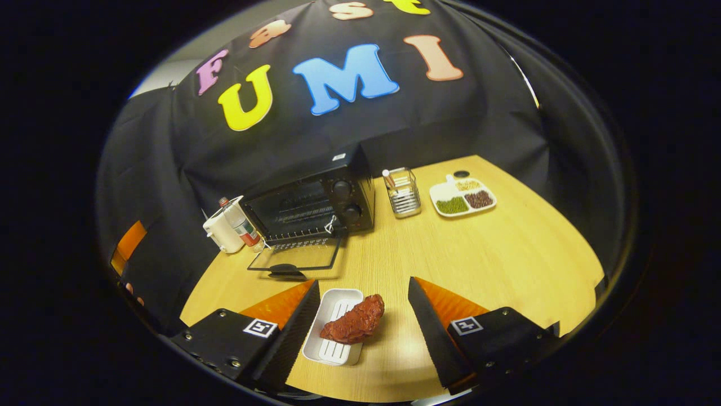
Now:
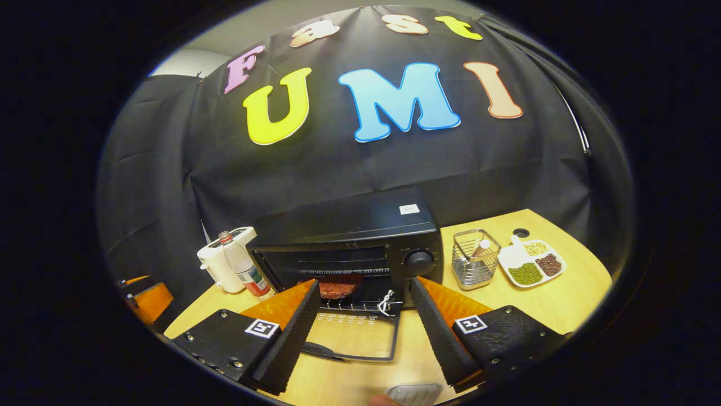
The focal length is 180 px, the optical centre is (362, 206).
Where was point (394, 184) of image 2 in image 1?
[347, 143]
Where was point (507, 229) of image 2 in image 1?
[449, 171]
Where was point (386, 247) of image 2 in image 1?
[320, 182]
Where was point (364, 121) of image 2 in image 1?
[317, 99]
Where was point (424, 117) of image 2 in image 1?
[366, 88]
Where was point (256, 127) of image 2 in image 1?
[233, 118]
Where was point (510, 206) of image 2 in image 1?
[457, 154]
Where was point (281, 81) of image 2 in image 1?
[247, 78]
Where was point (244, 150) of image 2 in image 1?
[226, 138]
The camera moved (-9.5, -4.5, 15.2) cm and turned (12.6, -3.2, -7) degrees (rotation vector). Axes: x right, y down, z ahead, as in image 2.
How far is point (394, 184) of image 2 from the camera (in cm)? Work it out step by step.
Match in image 1: (347, 143)
Lens distortion: too large to triangulate
Depth by eye ≈ 55.3 cm
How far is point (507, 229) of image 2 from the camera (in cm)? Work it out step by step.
Match in image 1: (449, 171)
Lens distortion: too large to triangulate
Depth by eye ≈ 42.0 cm
